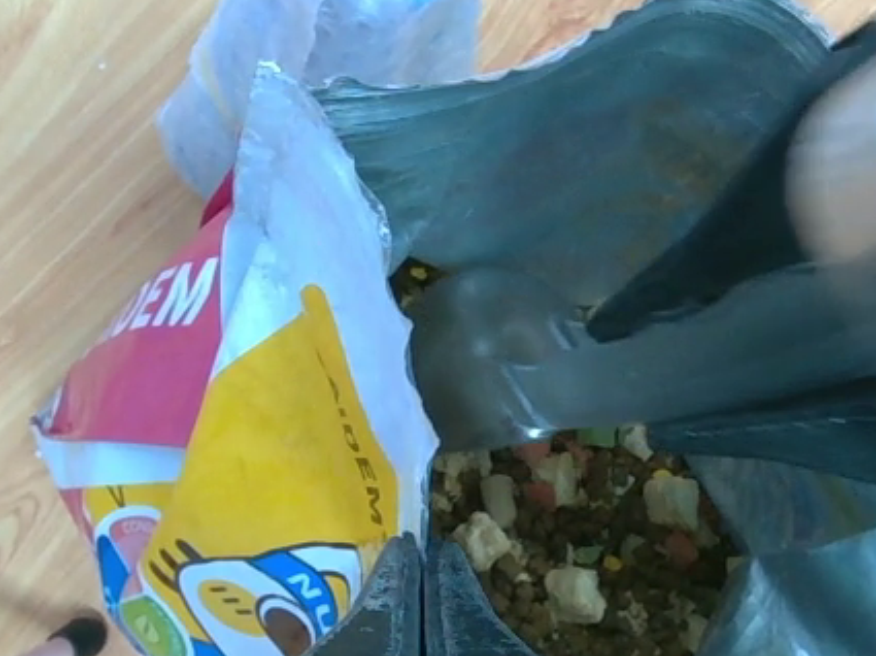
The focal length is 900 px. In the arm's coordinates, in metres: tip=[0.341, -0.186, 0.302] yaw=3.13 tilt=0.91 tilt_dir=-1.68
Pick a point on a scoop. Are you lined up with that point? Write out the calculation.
Scoop: pixel (516, 376)
Spot straight below the gripper: (350, 497)
Gap right in the picture: about 0.031 m
Gap up in the picture: about 0.038 m
Picture right, in the arm's axes = (cos(yaw), sin(yaw)) = (cos(3.13), sin(3.13)) = (-1.000, 0.012)
Picture up, in the arm's axes = (-sin(yaw), cos(yaw)) = (-0.012, -1.000)
Move = gap right * picture right + gap up * picture up = 0.031 * (-1.000, 0.012) + 0.038 * (-0.012, -1.000) = (-0.031, -0.038) m
Goal = tip + move = (0.341, -0.186) + (-0.031, -0.038) = (0.310, -0.224) m
Distance to move = sqrt((-0.031)^2 + (-0.038)^2) = 0.049 m
Lined up (within 0.02 m)? 0.049 >= 0.02, so no
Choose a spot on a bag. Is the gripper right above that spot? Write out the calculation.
Bag: pixel (328, 11)
Spot straight below the gripper: (350, 497)
Gap right in the picture: about -0.017 m
Gap up in the picture: about 0.132 m
Picture right, in the arm's axes = (cos(yaw), sin(yaw)) = (cos(3.13), sin(3.13)) = (-1.000, 0.012)
Picture up, in the arm's axes = (-sin(yaw), cos(yaw)) = (-0.012, -1.000)
Move = gap right * picture right + gap up * picture up = -0.017 * (-1.000, 0.012) + 0.132 * (-0.012, -1.000) = (0.015, -0.132) m
Goal = tip + move = (0.341, -0.186) + (0.015, -0.132) = (0.356, -0.318) m
Distance to move = sqrt(0.015^2 + (-0.132)^2) = 0.133 m
Lined up (within 0.02 m)? 0.133 >= 0.02, so no
